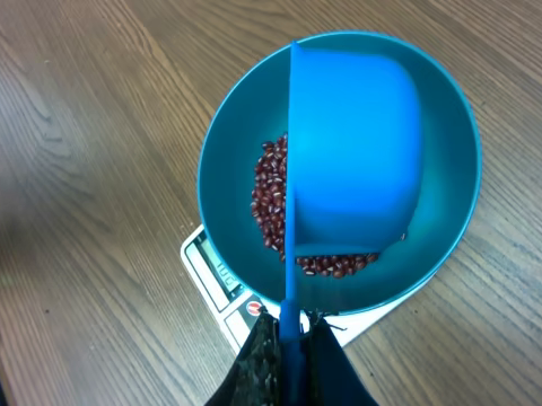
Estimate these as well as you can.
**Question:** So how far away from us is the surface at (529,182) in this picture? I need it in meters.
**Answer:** 0.251

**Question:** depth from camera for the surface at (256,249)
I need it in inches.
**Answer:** 10.2

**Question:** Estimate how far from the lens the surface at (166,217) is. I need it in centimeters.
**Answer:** 37.5

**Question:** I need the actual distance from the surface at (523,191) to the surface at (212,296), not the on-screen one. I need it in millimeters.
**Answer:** 260

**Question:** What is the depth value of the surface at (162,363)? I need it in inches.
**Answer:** 13.7

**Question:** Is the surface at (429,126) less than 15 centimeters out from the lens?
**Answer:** Nope.

